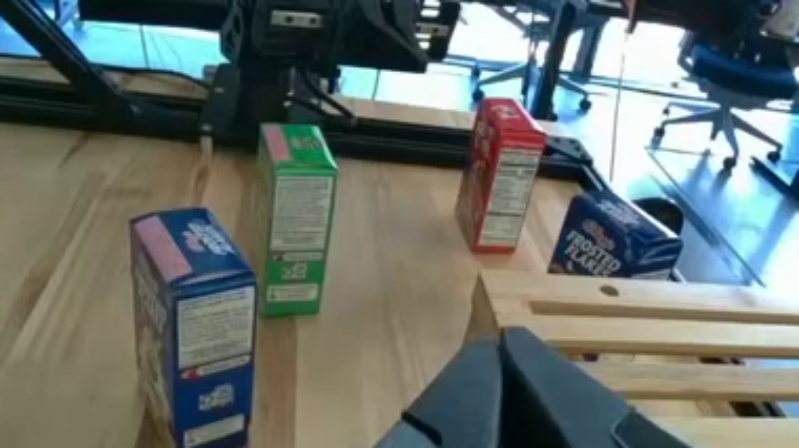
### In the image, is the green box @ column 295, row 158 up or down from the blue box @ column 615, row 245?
up

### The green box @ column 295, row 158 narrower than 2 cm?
no

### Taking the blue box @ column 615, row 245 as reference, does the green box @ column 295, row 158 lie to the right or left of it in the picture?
left

